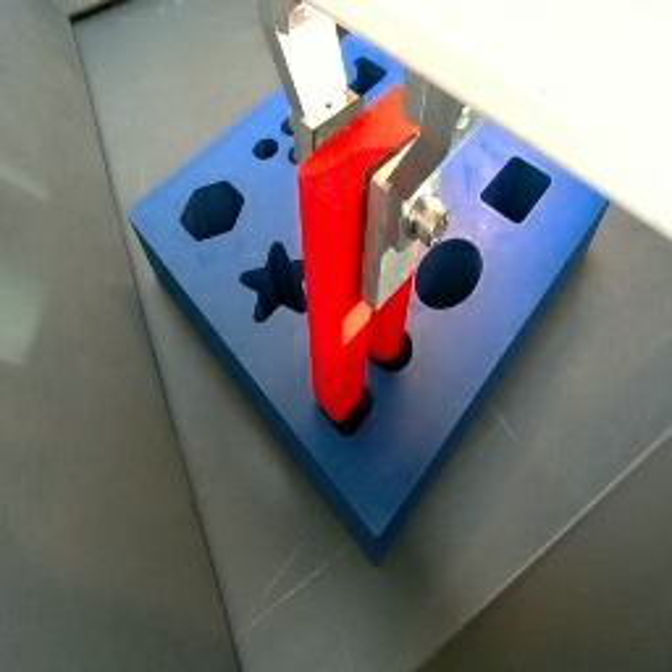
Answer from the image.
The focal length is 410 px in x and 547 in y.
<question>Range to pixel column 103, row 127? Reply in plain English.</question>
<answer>About 40.9 cm from the camera.</answer>
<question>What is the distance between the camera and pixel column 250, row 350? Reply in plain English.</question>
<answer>The depth is 22.1 cm.</answer>
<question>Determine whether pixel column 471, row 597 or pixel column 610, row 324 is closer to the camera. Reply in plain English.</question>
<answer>Pixel column 471, row 597 is closest.</answer>
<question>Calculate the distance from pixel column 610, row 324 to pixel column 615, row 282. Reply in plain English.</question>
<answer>I get 2.9 cm.</answer>
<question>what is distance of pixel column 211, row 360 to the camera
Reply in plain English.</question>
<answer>Pixel column 211, row 360 sits about 28.0 cm away.</answer>
